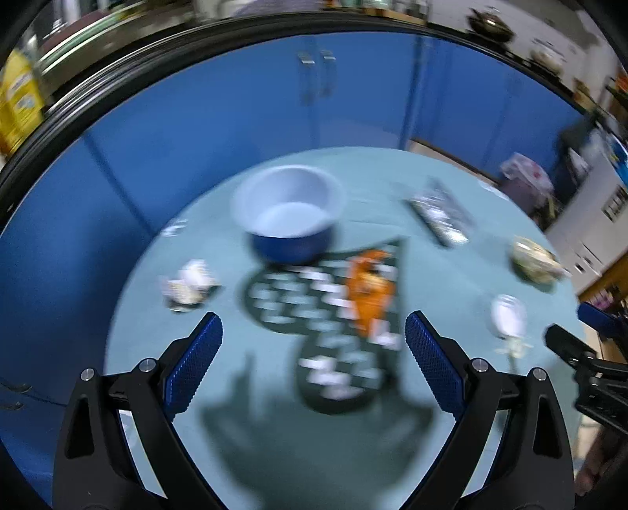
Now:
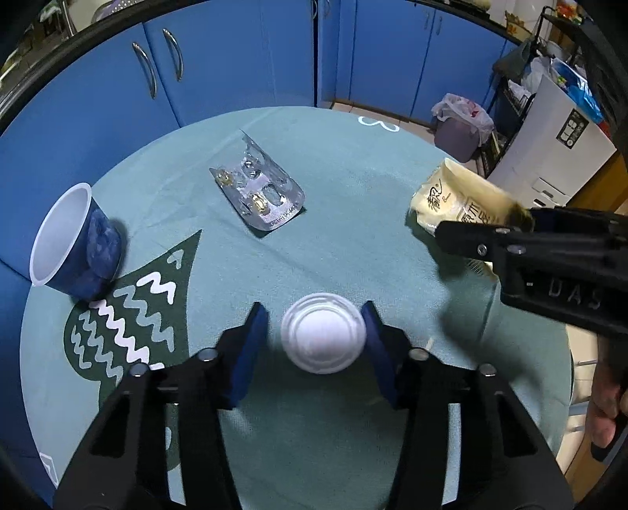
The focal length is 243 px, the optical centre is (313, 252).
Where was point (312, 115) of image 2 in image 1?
[455, 172]
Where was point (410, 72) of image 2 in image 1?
[487, 127]
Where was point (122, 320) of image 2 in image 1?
[339, 285]
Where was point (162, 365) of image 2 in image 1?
[382, 322]
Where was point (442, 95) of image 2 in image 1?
[510, 153]
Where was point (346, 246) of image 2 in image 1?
[488, 265]
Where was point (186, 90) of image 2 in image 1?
[326, 108]
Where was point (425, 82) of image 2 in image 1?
[498, 139]
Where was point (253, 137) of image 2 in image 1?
[421, 178]
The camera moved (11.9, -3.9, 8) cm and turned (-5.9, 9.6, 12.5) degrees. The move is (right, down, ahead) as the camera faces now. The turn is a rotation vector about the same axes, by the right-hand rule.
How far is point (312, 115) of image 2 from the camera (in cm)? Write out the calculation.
Same point in image 1: (455, 172)
Lens distortion: too large to triangulate
Depth by eye ~ 21.6 cm
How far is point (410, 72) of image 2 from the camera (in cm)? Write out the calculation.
Same point in image 1: (487, 127)
Lens distortion: too large to triangulate
Depth by eye ~ 92.3 cm
